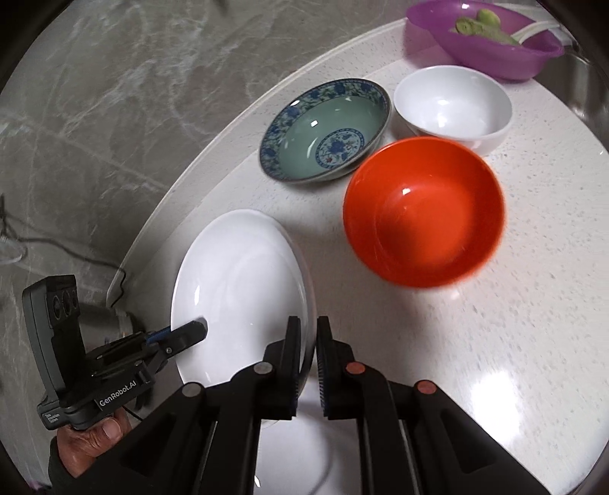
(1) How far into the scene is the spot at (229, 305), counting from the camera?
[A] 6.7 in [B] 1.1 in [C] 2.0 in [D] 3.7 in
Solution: [A] 6.7 in
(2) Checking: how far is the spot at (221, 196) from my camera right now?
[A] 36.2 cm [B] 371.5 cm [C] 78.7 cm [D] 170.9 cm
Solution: [A] 36.2 cm
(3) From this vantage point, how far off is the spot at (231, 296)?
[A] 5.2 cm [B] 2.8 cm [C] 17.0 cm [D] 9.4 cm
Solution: [C] 17.0 cm
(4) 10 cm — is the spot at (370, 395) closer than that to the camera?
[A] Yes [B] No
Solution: [A] Yes
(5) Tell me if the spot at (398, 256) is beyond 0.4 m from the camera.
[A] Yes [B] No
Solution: [B] No
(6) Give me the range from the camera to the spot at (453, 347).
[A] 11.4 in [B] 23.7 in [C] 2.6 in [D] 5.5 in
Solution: [D] 5.5 in
